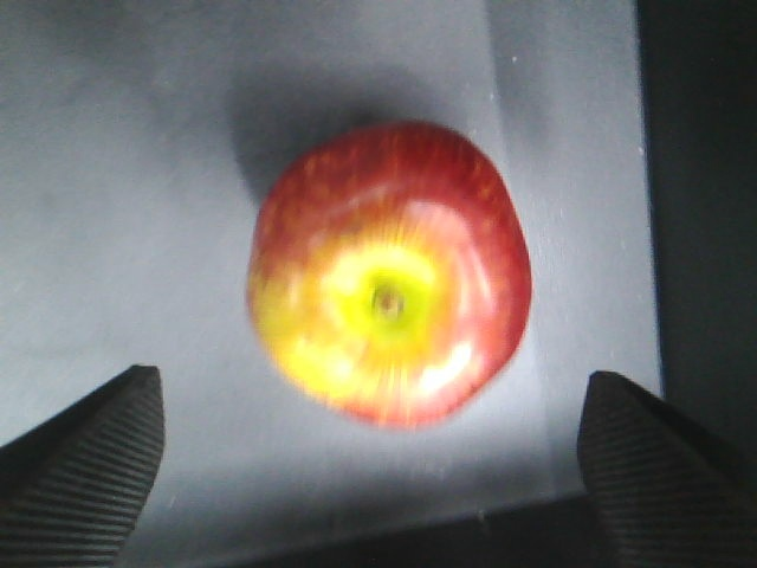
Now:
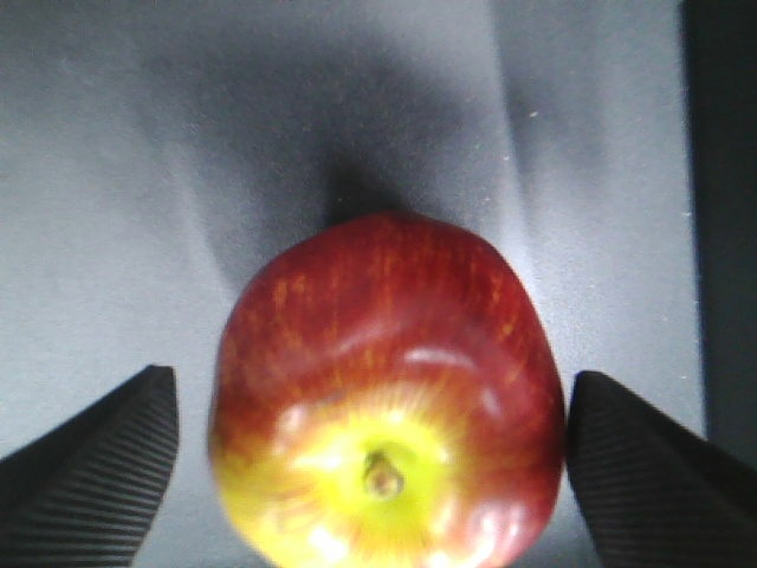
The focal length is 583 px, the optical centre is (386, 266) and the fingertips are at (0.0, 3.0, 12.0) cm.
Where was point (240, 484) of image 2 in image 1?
[278, 306]
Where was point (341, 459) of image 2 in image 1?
[357, 284]
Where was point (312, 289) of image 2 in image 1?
[336, 158]
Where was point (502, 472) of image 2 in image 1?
[479, 300]
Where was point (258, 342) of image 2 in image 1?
[294, 196]
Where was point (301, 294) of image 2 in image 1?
[327, 163]
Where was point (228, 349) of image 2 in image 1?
[269, 208]
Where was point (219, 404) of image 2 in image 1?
[261, 249]
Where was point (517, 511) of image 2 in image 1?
[491, 332]
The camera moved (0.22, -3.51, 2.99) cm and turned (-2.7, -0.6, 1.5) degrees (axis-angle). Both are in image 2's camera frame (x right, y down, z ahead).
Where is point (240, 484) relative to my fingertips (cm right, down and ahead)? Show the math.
Same point in image 1: (278, 306)
Lens distortion: small
With the camera's turn undone = (278, 306) rotated by (2.7, 0.6, -1.5) degrees = (285, 281)
Parallax in y = 281 - 484 = -203 px
Pixels from centre = 281 - 266 = 15 px
Depth = (focal length * move down - pixels from centre * move ahead) / parallax = (583 * (-3.51) - 15 * 2.99) / (-203) = (-2046.33 - 44.85) / (-203) = -2091.18 / (-203) = 10.3 cm
Right of the camera = (x - centre x) * depth / focal length = (240 - 386) * 10.3 / 583 = -2.6 cm
Down from the camera = (y - centre y) * depth / focal length = (484 - 266) * 10.3 / 583 = 3.9 cm
From the fingertips = (right, down, depth) - fingertips = (-2.6, 3.9, 10.3) - (0.0, 3.0, 12.0) = (-2.6, 0.9, -1.7) cm
Would the fingertips close on that exact spot? maybe
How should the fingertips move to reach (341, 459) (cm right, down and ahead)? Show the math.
Same point in image 1: (357, 284)
Lens distortion: small
With the camera's turn undone = (357, 284) rotated by (2.7, 0.6, -1.5) degrees = (363, 257)
Parallax in y = 257 - 459 = -202 px
Pixels from centre = 257 - 266 = -9 px
Depth = (focal length * move down - pixels from centre * move ahead) / parallax = (583 * (-3.51) - (-9) * 2.99) / (-202) = (-2046.33 - (-26.91)) / (-202) = -2019.42 / (-202) = 10.0 cm
Right of the camera = (x - centre x) * depth / focal length = (341 - 386) * 10.0 / 583 = -0.8 cm
Down from the camera = (y - centre y) * depth / focal length = (459 - 266) * 10.0 / 583 = 3.3 cm
From the fingertips = (right, down, depth) - fingertips = (-0.8, 3.3, 10.0) - (0.0, 3.0, 12.0) = (-0.8, 0.3, -2.0) cm
Would the fingertips close on that exact spot? yes
